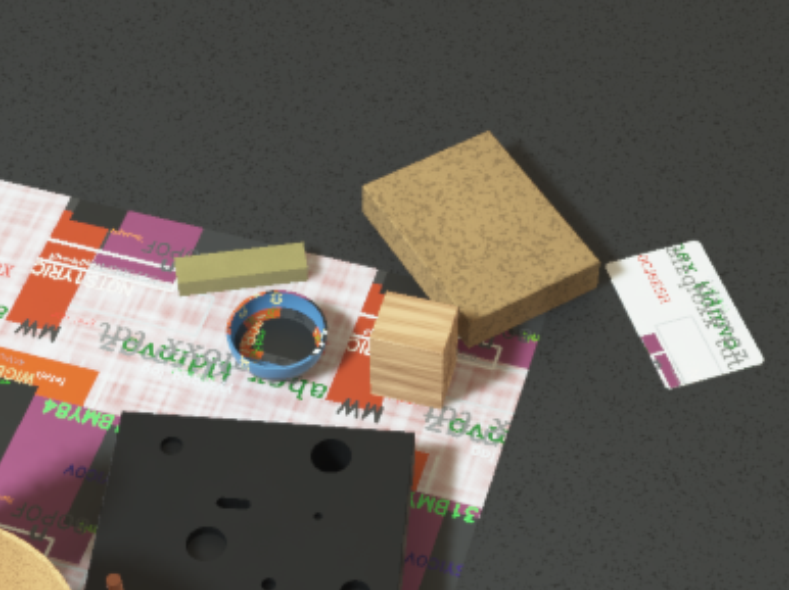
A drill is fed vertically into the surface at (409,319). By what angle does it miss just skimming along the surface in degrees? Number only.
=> 90
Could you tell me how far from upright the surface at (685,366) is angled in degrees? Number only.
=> 90
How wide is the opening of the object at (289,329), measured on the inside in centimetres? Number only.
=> 4.7
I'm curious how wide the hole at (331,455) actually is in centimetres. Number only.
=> 2.0
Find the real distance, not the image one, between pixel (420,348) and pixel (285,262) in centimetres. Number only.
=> 11.4
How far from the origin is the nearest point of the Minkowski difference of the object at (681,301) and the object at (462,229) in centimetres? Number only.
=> 0.9
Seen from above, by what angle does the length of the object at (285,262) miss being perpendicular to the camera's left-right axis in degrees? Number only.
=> 81
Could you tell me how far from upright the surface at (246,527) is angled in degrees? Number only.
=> 90
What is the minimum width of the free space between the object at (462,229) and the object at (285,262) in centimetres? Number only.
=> 4.2
